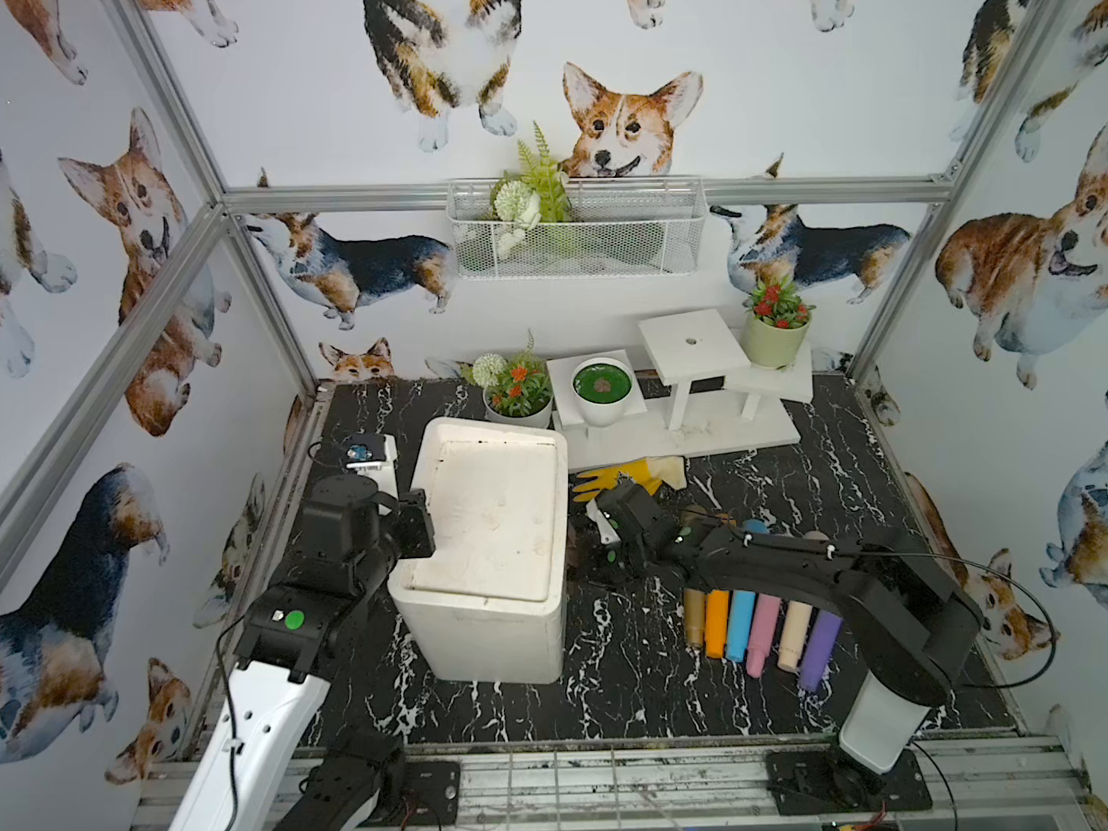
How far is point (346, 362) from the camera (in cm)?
124.0
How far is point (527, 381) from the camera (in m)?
0.98
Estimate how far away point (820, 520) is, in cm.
101.6
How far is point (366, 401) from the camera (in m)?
1.22
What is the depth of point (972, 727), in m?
0.80
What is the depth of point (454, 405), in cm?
119.9
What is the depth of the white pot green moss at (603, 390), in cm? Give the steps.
Real span ≈ 11.9 cm
Opposite edges: (603, 354), (603, 427)
Span in pixels = 427 - 354 = 73 px
Focal length ≈ 580 px
Depth = focal length · real span / span in pixels = 580 · 11.9 / 73 = 94.5 cm
